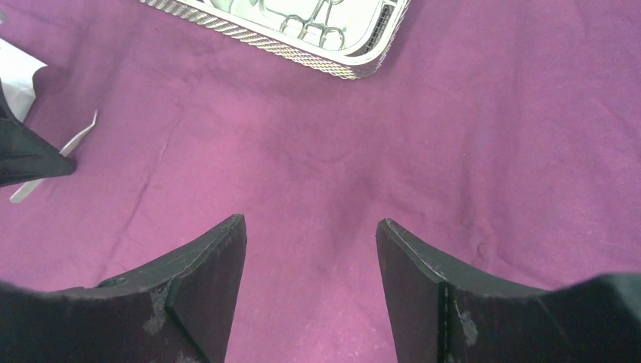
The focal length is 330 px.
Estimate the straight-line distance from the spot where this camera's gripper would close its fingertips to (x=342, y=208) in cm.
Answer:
15.8

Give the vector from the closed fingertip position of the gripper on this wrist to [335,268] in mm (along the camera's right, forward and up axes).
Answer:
(21, 154, -58)

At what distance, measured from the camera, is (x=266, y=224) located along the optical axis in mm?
315

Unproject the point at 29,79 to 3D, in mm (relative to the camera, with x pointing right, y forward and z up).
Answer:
(-298, 336, 111)

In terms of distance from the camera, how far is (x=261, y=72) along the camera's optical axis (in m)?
0.324

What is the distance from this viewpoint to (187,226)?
32.8 cm

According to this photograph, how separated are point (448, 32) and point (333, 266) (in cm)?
24.1

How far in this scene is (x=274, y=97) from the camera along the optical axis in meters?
0.321

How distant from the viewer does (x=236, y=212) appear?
12.62 inches

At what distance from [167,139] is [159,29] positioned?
0.119 metres

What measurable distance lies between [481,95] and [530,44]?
61 millimetres

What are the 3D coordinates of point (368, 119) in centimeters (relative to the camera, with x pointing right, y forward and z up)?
(4.9, 30.6, 6.2)

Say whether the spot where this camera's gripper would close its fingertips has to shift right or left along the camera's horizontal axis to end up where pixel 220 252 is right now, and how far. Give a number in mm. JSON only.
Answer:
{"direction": "left", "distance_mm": 30}

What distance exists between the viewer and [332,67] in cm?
28.3

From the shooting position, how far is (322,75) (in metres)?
0.314

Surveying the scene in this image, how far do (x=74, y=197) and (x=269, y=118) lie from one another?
0.231m

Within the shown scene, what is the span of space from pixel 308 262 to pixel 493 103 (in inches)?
8.73

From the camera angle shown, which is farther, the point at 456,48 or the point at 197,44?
the point at 197,44

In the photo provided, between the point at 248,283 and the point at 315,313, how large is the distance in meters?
0.071

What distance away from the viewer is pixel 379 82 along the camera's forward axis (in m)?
0.306

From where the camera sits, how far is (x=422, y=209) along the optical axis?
0.294 meters

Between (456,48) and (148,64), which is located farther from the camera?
(148,64)

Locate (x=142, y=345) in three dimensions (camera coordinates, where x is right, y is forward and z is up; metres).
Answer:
(-0.034, 0.062, -0.031)

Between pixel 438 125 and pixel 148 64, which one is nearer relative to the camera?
pixel 438 125

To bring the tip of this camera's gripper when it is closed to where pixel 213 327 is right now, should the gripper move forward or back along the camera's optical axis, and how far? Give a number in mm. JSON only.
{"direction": "back", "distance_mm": 45}
